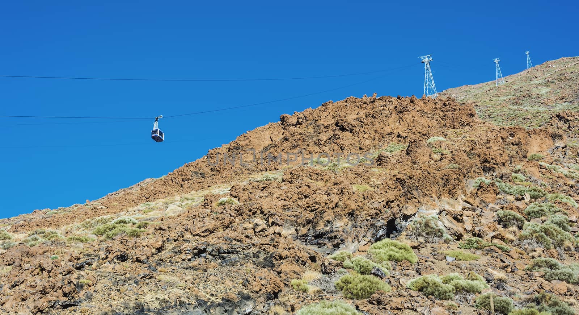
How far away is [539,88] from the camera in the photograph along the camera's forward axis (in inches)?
2405

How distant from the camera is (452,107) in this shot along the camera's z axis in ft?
121

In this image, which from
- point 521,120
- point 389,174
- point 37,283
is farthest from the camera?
point 521,120

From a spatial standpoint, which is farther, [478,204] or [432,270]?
[478,204]

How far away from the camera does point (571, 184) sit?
2153 cm

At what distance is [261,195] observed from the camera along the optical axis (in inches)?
769

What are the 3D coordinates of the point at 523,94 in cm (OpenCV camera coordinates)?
(2924, -784, 5784)

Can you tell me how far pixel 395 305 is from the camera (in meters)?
11.7

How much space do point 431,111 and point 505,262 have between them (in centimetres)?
2357

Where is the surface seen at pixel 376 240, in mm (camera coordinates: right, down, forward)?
(3118, 2956, 16484)

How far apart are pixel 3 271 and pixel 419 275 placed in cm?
1247

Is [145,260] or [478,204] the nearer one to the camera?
[145,260]

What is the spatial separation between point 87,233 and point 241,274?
32.5ft

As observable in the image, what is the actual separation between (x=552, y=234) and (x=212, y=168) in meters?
22.7

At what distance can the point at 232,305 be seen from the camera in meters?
11.5

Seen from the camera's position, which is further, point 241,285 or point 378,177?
point 378,177

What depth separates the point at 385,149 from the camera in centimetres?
3122

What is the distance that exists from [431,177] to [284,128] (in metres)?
19.5

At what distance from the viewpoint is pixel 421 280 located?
12.8m

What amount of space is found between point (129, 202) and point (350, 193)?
17.1 m

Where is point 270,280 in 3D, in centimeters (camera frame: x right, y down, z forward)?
(-50, 332, 1247)

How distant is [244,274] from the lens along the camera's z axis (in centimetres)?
1319

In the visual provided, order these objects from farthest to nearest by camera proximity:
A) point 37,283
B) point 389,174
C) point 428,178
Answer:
point 389,174 > point 428,178 > point 37,283
